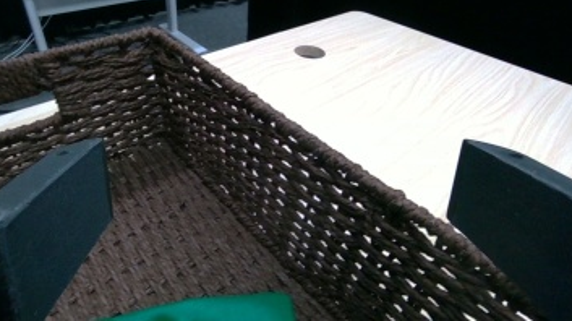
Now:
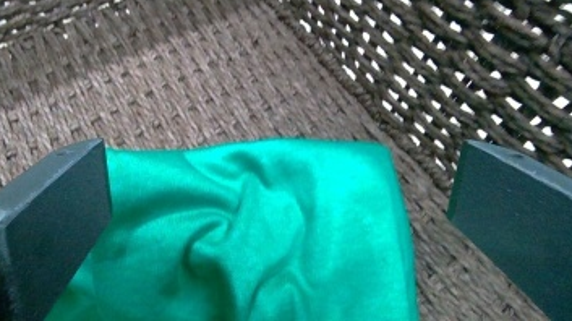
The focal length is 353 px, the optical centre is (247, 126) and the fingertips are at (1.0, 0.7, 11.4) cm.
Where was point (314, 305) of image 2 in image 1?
out of view
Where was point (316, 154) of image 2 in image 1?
[224, 310]
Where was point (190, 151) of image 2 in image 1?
[120, 316]
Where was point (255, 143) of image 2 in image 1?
[175, 305]
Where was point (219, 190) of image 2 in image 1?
out of view
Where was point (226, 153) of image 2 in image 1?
[149, 316]
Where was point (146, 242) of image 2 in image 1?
out of view
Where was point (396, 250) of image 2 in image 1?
out of view
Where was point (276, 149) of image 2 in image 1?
[191, 309]
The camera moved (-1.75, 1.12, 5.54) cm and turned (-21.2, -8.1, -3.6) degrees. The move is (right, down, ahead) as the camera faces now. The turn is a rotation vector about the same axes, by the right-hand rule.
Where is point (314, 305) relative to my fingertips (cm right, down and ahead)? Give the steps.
Match in image 1: out of view, so can't triangulate
Depth ≈ 12.4 cm
Right of the camera = (x - centre x) · depth / focal length = (314 - 247) · 12.4 / 353 = 2.4 cm
Down from the camera = (y - centre y) · depth / focal length = (305 - 126) · 12.4 / 353 = 6.3 cm
From the fingertips = (right, down, depth) - fingertips = (2.4, 6.3, 12.4) - (1.0, 0.7, 11.4) = (1.4, 5.6, 1.0) cm
Between the fingers? no
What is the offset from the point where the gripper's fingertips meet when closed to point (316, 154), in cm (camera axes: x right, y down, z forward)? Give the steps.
Match in image 1: (224, 310)
Lens distortion: small
With the camera's turn undone = (224, 310) rotated by (21.2, 8.1, 3.6) degrees = (268, 165)
Parallax in x = 268 - 316 = -48 px
Pixels from centre = 268 - 247 = 21 px
Depth = (focal length · move right - pixels from centre · move ahead) / parallax = (353 · (-1.75) - 21 · 5.54) / (-48) = (-617.75 - 116.34) / (-48) = -734.09 / (-48) = 15.3 cm
Right of the camera = (x - centre x) · depth / focal length = (316 - 247) · 15.3 / 353 = 3.0 cm
Down from the camera = (y - centre y) · depth / focal length = (154 - 126) · 15.3 / 353 = 1.2 cm
From the fingertips = (right, down, depth) - fingertips = (3.0, 1.2, 15.3) - (1.0, 0.7, 11.4) = (2.0, 0.5, 3.9) cm
Between the fingers? no
